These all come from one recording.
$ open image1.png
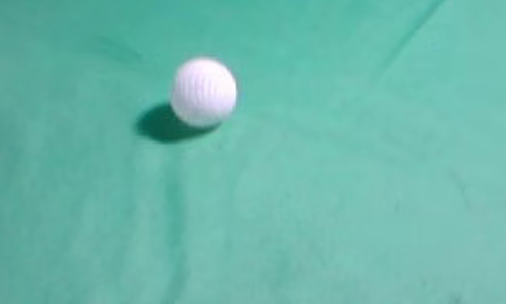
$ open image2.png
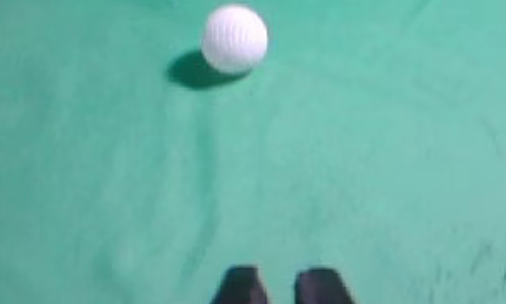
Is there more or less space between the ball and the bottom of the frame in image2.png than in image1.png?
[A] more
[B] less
[A] more
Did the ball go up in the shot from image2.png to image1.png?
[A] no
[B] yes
[A] no
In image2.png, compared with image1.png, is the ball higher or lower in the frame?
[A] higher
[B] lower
[A] higher
